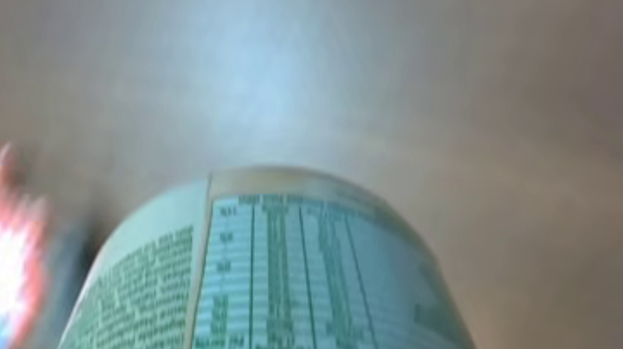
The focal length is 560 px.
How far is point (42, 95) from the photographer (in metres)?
0.280

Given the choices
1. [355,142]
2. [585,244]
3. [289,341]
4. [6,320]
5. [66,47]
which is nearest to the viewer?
[289,341]

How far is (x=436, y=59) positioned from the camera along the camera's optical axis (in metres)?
0.201

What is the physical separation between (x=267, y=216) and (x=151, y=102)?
0.190 meters

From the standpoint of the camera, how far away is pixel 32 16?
282 millimetres

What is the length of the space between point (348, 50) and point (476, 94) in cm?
5.0

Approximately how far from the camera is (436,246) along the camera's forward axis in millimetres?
202

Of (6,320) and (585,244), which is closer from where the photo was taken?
(585,244)

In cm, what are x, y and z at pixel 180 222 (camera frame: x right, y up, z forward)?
(-1.9, -0.7, 8.0)

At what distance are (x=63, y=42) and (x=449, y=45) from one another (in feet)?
0.616

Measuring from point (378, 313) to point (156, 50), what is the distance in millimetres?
210

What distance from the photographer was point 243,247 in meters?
0.073

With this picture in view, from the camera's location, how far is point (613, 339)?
18.1cm

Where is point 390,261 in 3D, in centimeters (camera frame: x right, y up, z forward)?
(1.1, -1.2, 8.0)

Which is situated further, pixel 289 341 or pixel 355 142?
pixel 355 142

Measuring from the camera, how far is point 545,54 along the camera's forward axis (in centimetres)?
18.7

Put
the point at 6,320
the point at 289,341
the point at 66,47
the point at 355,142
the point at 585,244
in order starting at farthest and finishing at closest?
the point at 66,47
the point at 6,320
the point at 355,142
the point at 585,244
the point at 289,341

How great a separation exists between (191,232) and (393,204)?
139 millimetres

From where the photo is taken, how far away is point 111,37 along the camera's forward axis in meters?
0.261

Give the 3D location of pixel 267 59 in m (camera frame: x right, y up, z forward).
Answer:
(-0.018, 0.046, 0.228)

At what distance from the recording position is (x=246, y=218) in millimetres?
78

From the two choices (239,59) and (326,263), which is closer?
(326,263)
